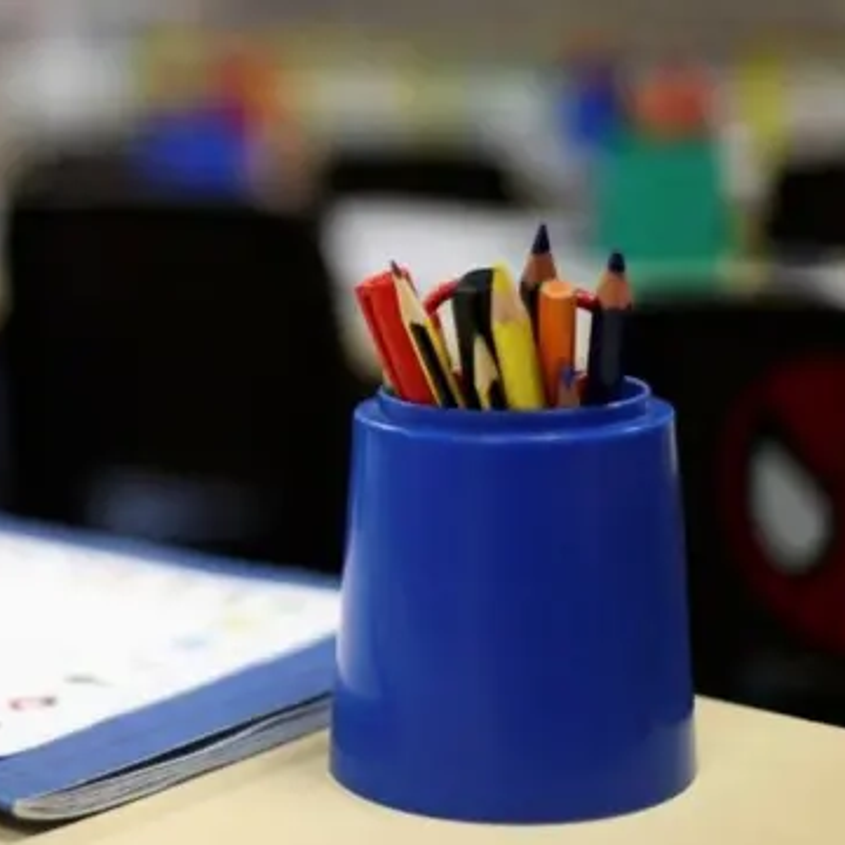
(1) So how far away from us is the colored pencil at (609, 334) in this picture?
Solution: 99.2 centimetres
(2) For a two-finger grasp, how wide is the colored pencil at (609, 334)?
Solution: 0.8 centimetres
